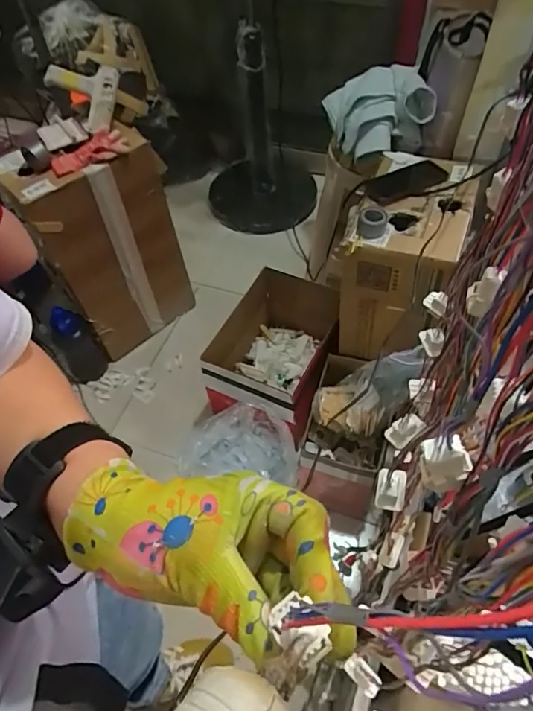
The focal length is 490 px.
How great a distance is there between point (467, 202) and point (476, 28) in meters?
0.537

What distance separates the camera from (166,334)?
1539 millimetres

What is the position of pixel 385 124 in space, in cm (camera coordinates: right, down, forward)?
(29.5, -56.9, 121.2)

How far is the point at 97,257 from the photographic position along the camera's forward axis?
121.1cm

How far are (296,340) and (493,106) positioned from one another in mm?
745

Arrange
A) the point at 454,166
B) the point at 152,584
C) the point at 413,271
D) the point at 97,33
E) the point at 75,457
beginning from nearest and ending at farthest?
the point at 152,584 < the point at 75,457 < the point at 413,271 < the point at 454,166 < the point at 97,33

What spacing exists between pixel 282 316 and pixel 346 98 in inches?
25.28

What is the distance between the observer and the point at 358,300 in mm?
1039

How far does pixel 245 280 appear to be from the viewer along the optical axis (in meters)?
1.839

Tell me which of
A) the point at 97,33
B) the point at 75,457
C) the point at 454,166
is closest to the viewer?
the point at 75,457

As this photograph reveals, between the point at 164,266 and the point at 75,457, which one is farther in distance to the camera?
the point at 164,266

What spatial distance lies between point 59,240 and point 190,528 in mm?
1090

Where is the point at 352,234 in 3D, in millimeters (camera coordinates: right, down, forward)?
(166, -234, 948)

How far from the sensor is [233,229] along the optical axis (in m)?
1.825

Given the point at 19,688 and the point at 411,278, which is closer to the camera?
the point at 19,688

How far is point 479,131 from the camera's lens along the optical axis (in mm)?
1069

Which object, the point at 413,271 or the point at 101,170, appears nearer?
the point at 413,271

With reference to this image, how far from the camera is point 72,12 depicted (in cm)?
171.7

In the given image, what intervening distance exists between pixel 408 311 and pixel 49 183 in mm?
815

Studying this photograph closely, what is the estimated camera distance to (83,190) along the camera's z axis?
3.662 feet

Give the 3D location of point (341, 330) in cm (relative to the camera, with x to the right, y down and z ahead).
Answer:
(17.5, -5.8, 114.3)

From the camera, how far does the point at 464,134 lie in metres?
1.102

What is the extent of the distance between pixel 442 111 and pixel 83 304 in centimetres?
100.7
